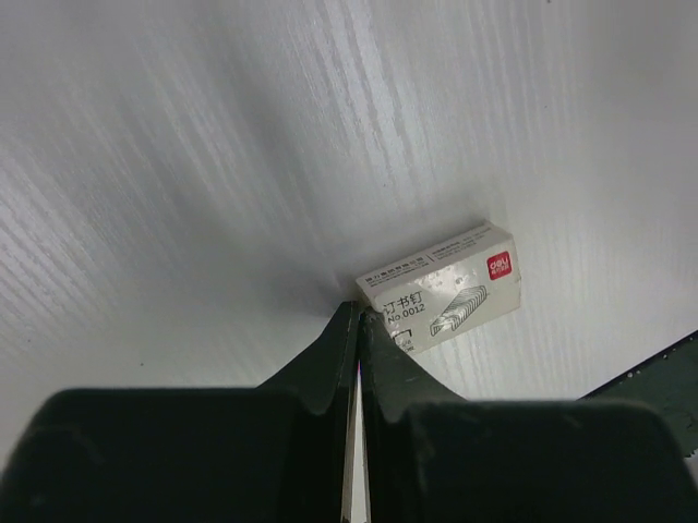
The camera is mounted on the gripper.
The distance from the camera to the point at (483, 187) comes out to six inches.
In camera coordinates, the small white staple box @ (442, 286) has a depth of five inches.
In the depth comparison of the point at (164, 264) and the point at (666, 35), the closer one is the point at (164, 264).
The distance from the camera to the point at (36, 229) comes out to four inches.
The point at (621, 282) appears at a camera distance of eight inches.
